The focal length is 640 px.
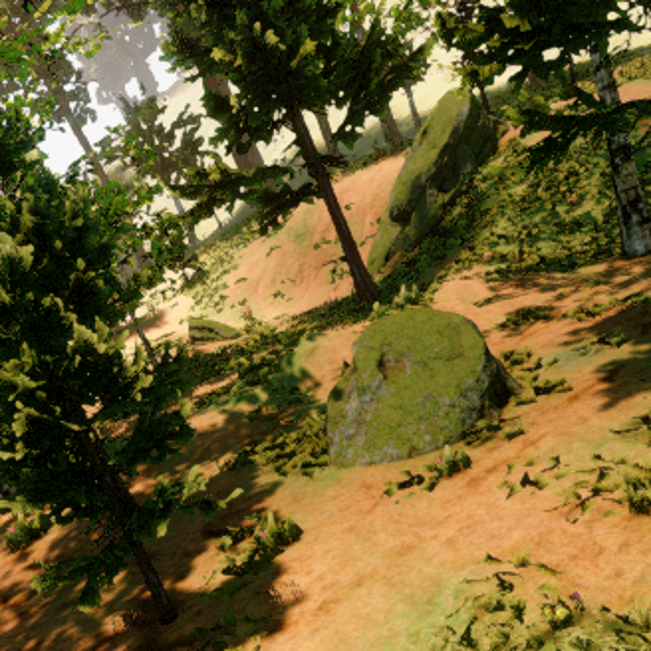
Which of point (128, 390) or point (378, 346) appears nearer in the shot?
point (128, 390)

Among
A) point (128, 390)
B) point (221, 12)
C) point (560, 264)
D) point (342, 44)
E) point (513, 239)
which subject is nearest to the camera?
point (128, 390)

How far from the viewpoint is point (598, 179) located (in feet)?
55.2

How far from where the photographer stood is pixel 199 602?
6.02 m

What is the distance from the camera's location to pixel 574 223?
52.5 feet

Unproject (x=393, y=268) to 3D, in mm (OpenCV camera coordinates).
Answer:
(2415, -1820, 22512)

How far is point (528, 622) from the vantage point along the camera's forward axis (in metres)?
4.10

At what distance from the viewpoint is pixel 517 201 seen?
1767cm

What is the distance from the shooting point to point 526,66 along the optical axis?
8.02m

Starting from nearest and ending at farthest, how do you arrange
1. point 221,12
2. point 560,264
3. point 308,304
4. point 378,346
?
point 378,346 < point 560,264 < point 221,12 < point 308,304

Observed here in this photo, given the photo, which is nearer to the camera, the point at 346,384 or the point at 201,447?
the point at 346,384

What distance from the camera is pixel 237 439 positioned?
1090cm

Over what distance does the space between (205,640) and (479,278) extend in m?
11.3

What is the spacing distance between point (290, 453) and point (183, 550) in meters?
2.34

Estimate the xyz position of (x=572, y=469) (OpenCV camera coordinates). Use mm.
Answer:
(2373, 1400, 5878)

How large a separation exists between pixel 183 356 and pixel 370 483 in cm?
354

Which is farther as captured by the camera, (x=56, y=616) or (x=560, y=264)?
(x=560, y=264)

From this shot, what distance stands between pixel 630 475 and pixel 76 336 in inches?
183

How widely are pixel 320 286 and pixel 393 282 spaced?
5.89 m

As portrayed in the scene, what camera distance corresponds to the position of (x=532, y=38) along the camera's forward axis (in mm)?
6905

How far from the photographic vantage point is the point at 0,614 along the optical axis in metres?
7.68

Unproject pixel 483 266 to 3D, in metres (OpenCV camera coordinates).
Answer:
(3.89, -1.34, 15.80)

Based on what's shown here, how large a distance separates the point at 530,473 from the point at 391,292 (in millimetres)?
13701
